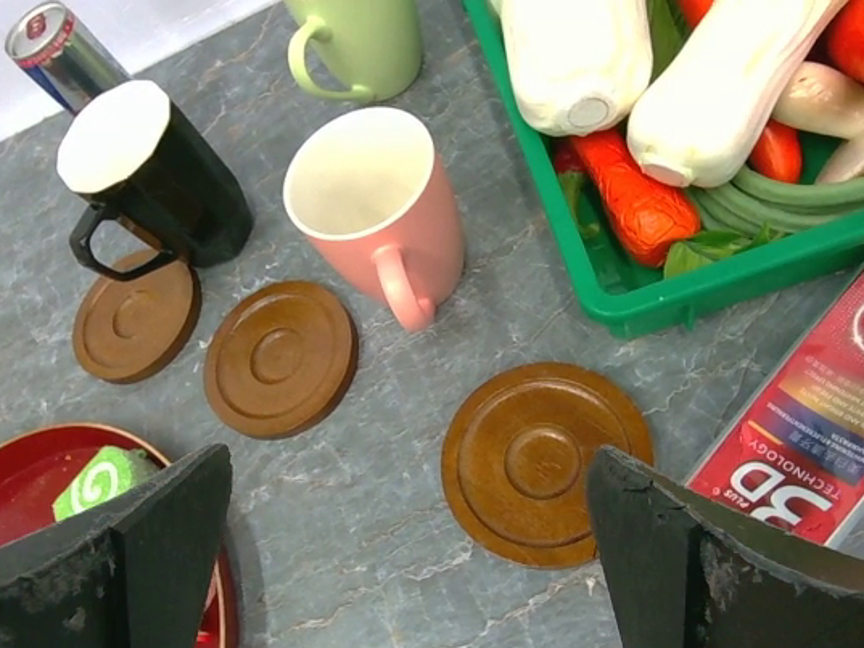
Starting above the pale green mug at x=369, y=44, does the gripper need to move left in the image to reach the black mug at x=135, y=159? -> Yes
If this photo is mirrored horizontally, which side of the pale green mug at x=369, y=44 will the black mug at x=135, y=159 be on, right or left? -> Right
